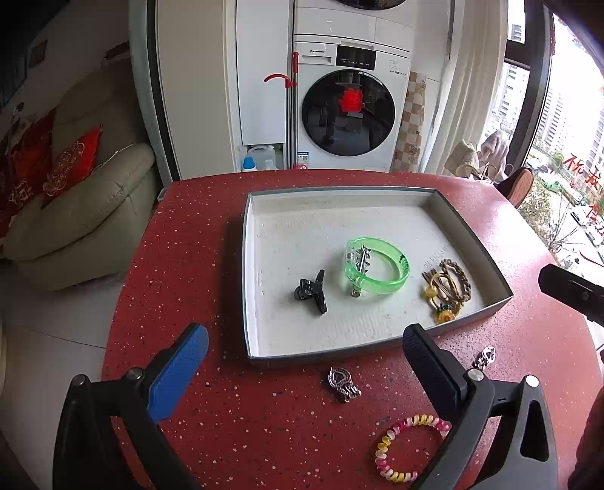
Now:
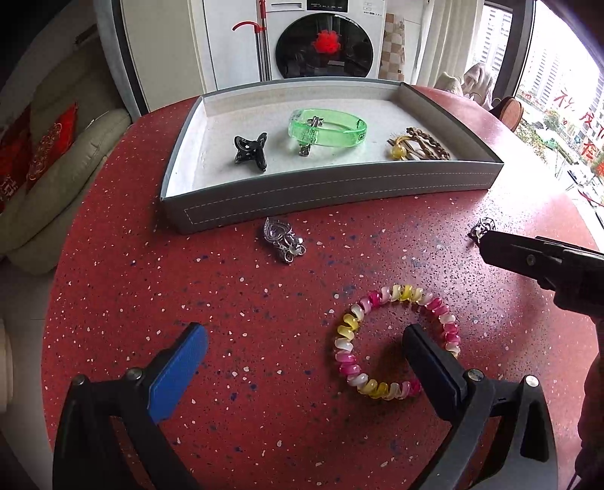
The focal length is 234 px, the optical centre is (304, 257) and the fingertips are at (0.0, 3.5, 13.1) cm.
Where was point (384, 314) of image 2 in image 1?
[408, 434]
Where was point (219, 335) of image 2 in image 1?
[297, 450]
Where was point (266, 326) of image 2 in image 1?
[331, 445]
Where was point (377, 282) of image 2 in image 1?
[404, 412]
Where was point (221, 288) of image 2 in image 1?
[296, 418]
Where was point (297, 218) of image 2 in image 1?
[351, 363]
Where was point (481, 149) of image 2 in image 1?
[498, 279]
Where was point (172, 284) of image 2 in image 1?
[252, 411]
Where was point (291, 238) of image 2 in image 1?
[350, 385]
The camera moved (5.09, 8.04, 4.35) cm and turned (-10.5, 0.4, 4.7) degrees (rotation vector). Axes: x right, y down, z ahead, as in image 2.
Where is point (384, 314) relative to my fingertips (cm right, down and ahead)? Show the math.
Same point in image 1: (408, 434)
Lens distortion: too large to triangulate
Estimated depth ≈ 12.1 cm
Right of the camera ≈ 4.4 cm
Down from the camera ≈ 3.1 cm
From the fingertips = (right, down, depth) - fingertips = (4.4, 3.1, 12.1) - (0.0, 3.5, 13.1) = (4.4, -0.4, -1.0) cm
Between the fingers? maybe
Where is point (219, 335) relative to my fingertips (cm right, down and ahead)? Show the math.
Same point in image 1: (297, 450)
Lens distortion: too large to triangulate
Estimated depth ≈ 11.6 cm
Right of the camera ≈ -4.7 cm
Down from the camera ≈ 4.2 cm
From the fingertips = (right, down, depth) - fingertips = (-4.7, 4.2, 11.6) - (0.0, 3.5, 13.1) = (-4.7, 0.7, -1.5) cm
Between the fingers? maybe
